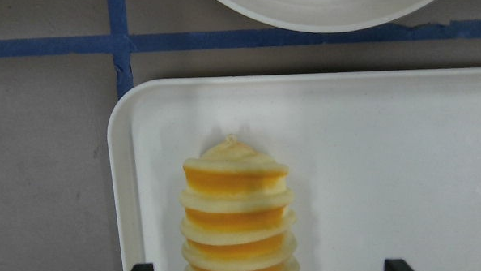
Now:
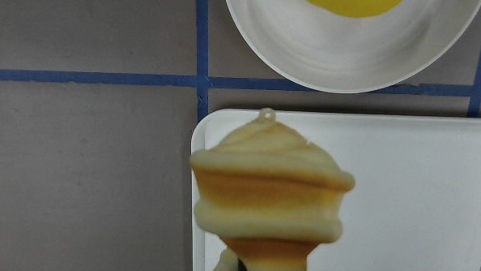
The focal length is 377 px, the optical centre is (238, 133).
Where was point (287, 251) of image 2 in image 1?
moved
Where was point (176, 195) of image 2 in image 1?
[100, 225]
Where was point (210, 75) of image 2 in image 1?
[130, 32]
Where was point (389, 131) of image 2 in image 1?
[413, 99]
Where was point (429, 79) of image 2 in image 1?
[466, 13]
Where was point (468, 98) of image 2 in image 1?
out of view
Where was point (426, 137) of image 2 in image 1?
[470, 105]
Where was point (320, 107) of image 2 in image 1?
[303, 70]
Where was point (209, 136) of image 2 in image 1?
[139, 125]
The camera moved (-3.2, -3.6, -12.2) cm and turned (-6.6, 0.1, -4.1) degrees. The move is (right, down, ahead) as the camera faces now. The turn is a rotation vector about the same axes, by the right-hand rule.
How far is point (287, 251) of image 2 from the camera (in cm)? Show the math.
Same point in image 1: it moved, so can't triangulate
Depth ≈ 12.9 cm
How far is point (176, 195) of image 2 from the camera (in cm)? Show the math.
Same point in image 1: (100, 225)
Lens distortion: small
Corrected for the turn = (100, 225) rotated by (6.6, -0.1, 4.1) degrees = (97, 170)
Shift in x = 97 - 176 = -79 px
Pixels from centre = 97 - 238 = -141 px
Depth = (focal length * move right - pixels from centre * move ahead) / shift = (377 * (-3.2) - (-141) * (-12.2)) / (-79) = (-1206.4 - 1720.2) / (-79) = -2926.6 / (-79) = 37.0 cm
